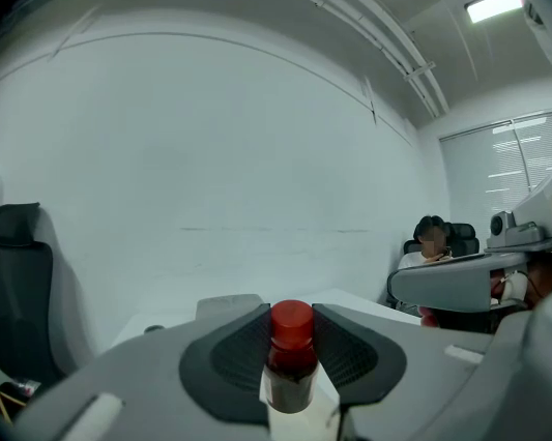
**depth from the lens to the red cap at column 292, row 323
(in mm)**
about 97 mm

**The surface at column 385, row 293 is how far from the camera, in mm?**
about 949 mm

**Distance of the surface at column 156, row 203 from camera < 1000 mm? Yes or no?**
yes

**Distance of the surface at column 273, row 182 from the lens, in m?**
about 0.667 m

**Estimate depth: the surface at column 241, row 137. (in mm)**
about 621 mm

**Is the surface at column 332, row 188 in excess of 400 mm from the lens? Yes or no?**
yes

